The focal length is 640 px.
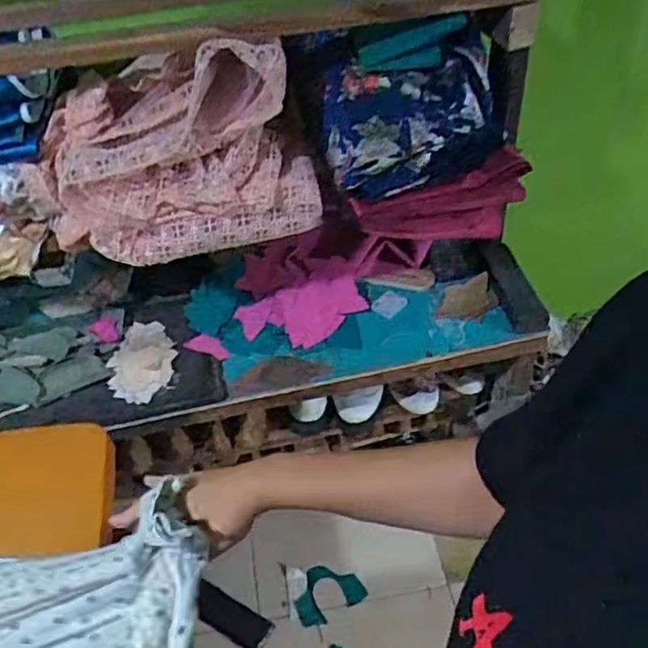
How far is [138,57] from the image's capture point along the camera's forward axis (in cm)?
72.1

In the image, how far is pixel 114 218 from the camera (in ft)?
2.477

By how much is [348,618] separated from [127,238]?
0.948 meters

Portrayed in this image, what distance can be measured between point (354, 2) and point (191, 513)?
22.07 inches

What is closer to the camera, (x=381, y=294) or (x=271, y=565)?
(x=381, y=294)

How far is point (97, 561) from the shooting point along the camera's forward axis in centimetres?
56.1

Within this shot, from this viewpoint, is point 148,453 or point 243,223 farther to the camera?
point 148,453

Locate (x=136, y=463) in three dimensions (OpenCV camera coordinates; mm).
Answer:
(-333, 247, 1131)

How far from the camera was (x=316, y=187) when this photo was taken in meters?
0.778

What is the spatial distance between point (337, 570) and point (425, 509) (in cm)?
96.8

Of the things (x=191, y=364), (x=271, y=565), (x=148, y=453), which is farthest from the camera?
(x=271, y=565)

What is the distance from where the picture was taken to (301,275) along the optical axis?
1.094 m

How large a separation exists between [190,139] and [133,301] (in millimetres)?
444

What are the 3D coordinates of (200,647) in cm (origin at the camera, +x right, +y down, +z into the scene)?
(-24.1, 63.4, 124.9)

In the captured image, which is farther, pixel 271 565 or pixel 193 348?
pixel 271 565

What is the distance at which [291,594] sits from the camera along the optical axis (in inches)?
52.96

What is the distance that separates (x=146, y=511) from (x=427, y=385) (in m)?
0.738

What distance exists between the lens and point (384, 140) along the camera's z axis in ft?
2.469

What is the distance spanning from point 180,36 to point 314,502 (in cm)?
50.8

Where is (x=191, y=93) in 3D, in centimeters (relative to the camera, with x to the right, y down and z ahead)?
(-15.2, -26.5, 73.3)

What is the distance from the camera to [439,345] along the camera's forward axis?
0.994 meters

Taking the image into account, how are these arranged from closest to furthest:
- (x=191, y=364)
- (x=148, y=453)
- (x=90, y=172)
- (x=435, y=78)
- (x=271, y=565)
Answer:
1. (x=90, y=172)
2. (x=435, y=78)
3. (x=191, y=364)
4. (x=148, y=453)
5. (x=271, y=565)

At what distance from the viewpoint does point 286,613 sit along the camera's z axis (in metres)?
1.325
